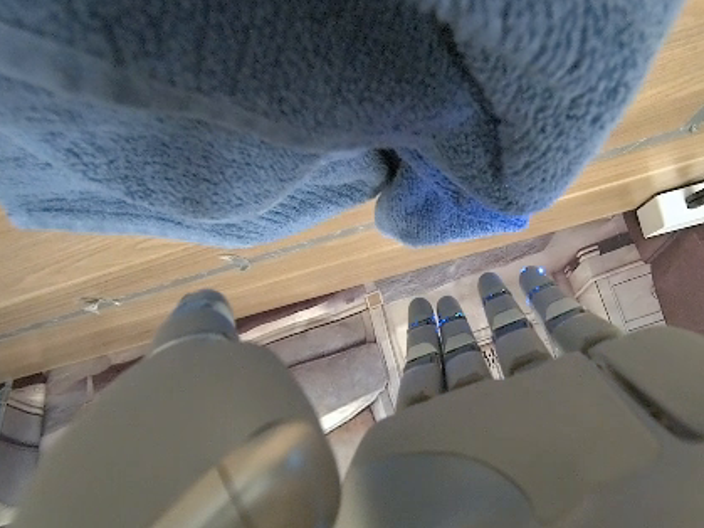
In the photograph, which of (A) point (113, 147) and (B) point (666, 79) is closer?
(A) point (113, 147)

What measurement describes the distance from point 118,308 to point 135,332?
182 mm

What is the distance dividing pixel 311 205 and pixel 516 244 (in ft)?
1.52

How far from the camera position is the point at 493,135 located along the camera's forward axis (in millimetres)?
113

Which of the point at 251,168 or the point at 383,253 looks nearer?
the point at 251,168

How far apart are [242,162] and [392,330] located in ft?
1.73

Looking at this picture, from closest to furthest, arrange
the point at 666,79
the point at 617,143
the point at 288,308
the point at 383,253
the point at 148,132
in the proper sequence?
the point at 148,132 → the point at 666,79 → the point at 617,143 → the point at 383,253 → the point at 288,308

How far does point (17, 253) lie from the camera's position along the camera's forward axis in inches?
11.72

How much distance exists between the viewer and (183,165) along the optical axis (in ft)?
0.48

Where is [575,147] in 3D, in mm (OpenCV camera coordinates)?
(59, -28, 91)

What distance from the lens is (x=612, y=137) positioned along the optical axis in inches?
11.20

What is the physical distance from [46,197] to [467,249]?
0.49 metres

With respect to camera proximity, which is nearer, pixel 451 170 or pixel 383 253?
pixel 451 170

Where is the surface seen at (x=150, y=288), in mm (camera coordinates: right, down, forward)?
(-206, 25, 436)

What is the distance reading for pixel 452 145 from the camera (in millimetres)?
127

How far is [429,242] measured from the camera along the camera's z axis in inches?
8.91

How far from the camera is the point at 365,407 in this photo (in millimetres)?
626

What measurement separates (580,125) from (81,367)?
92.1 centimetres

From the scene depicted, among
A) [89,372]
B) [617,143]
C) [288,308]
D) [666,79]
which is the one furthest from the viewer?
[89,372]

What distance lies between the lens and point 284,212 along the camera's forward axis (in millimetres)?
251

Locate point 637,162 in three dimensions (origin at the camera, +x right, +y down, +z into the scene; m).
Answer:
(0.300, -0.099, 0.353)

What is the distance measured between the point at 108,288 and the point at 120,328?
0.22 meters

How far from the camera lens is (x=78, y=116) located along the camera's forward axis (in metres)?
0.12
